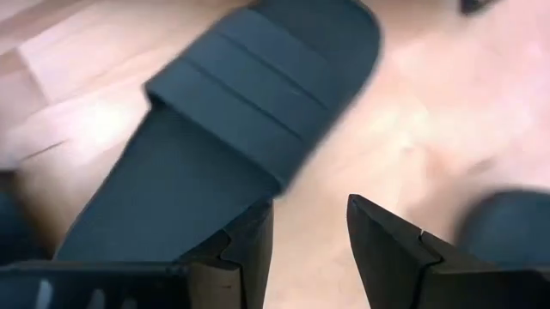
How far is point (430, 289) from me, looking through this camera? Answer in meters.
0.052
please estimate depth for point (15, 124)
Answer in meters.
0.185
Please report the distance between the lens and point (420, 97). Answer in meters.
0.193
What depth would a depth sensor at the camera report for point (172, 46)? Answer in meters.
0.192
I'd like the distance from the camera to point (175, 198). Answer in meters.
0.168
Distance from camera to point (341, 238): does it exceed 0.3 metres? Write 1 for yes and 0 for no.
0
